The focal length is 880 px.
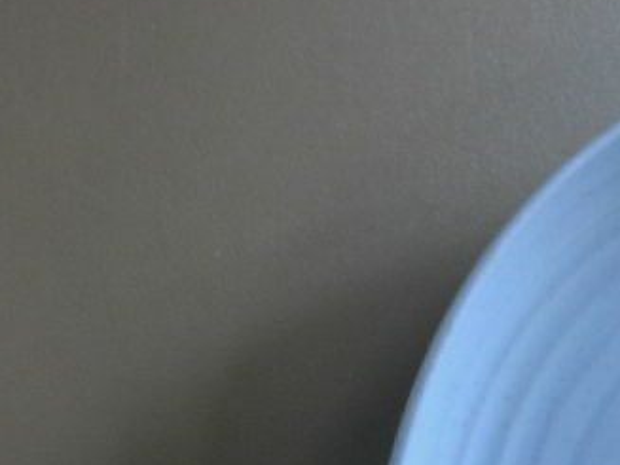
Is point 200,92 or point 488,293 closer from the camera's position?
point 488,293

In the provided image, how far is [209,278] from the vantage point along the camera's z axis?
0.569ft

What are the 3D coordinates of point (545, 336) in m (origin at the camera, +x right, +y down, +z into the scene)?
(0.047, 0.021, 0.174)

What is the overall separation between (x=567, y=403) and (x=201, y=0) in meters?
0.113

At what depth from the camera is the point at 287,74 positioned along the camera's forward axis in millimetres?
186

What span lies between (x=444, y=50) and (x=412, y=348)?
66mm

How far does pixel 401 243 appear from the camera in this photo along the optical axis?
18.4cm

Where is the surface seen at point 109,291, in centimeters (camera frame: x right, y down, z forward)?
(-3.8, 1.1, 16.9)

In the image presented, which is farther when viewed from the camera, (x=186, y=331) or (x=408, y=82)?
(x=408, y=82)

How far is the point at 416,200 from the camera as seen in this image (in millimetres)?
186

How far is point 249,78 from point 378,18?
0.107ft

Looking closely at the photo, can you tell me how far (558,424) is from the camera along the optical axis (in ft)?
0.585

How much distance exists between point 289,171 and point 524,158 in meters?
0.053

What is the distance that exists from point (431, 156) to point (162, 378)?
0.239 ft

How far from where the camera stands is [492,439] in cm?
16.7

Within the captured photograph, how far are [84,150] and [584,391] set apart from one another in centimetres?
11.3

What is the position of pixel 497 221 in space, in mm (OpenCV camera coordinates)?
(41, -2, 189)

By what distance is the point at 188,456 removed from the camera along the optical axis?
16.6 centimetres

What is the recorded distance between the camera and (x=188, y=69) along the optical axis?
18.1 cm

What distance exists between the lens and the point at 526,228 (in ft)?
0.523

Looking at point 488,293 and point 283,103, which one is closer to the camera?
point 488,293
